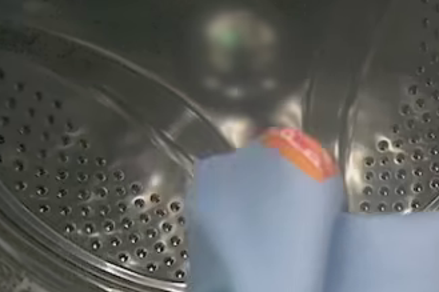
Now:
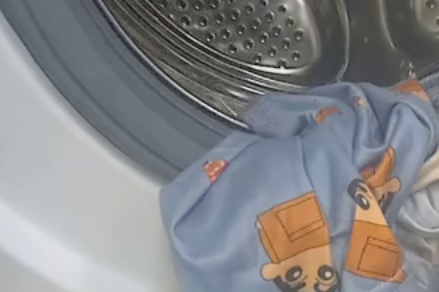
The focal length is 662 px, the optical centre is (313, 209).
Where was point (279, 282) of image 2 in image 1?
out of view
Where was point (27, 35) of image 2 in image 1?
out of view
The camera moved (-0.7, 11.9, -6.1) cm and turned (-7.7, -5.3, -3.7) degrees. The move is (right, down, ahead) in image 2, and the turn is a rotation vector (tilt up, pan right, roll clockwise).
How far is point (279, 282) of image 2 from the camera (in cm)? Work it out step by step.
Match in image 1: out of view, so can't triangulate
Estimated depth ≈ 29.1 cm
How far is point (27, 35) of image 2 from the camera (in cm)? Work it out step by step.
Match in image 1: out of view, so can't triangulate
Estimated depth ≈ 27.4 cm
